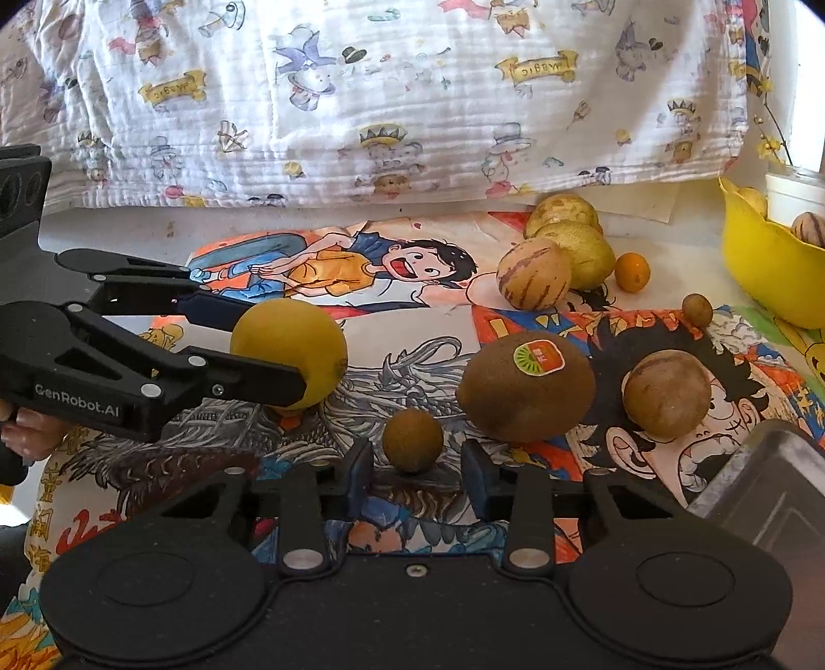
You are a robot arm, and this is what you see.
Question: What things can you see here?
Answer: Two black grippers, assorted fruit, a kiwi, a yellow bowl, a metal tray, a printed white cloth, cartoon pictures and part of a hand.

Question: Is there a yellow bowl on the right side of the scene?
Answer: Yes, a yellow bowl sits at the right edge.

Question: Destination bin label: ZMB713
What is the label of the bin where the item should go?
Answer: The destination bin is labelled ZMB713.

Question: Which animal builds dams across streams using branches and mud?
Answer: Beavers build dams across streams using branches and mud.

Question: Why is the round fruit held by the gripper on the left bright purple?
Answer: The round fruit in the left gripper is actually yellow, not purple.

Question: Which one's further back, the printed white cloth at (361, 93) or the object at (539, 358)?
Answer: The printed white cloth.

